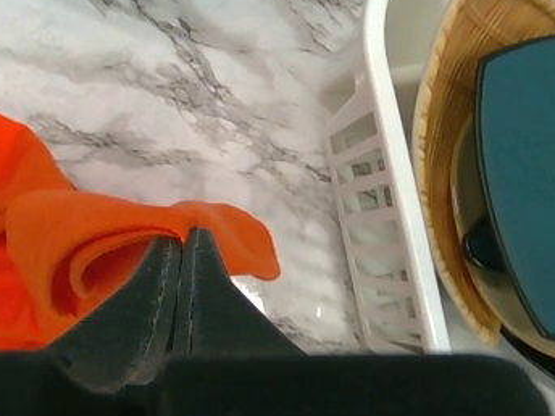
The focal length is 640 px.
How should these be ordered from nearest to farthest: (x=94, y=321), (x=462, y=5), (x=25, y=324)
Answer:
(x=94, y=321) < (x=462, y=5) < (x=25, y=324)

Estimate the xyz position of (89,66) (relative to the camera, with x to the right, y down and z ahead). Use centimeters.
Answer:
(-14.0, -10.5, 45.4)

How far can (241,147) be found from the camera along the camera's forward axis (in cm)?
48.5

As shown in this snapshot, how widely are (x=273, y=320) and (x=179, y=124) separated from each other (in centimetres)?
16.2

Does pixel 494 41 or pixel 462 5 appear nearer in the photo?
pixel 462 5

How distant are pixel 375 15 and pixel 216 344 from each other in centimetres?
29.4

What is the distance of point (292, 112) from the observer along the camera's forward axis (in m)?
0.50

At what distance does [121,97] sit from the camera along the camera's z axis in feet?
1.51

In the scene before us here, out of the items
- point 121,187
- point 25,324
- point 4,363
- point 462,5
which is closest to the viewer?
point 4,363

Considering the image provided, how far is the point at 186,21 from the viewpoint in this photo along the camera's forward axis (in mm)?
478

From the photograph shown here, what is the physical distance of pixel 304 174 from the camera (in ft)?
1.63

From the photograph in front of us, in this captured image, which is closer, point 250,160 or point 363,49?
point 363,49

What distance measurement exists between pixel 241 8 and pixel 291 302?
0.23 metres

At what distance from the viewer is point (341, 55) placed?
45.5 centimetres

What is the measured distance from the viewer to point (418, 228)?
342mm

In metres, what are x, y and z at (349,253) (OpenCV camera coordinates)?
(0.052, 0.033, 0.480)

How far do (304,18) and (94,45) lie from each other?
0.17m

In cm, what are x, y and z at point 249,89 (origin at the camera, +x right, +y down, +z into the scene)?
(-2.3, -9.3, 49.0)

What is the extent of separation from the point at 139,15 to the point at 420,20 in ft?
0.68

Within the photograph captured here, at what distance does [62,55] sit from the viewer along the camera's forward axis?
449 mm

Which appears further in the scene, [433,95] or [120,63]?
[120,63]

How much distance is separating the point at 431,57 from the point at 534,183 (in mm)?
101

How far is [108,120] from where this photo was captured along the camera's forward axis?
17.96 inches
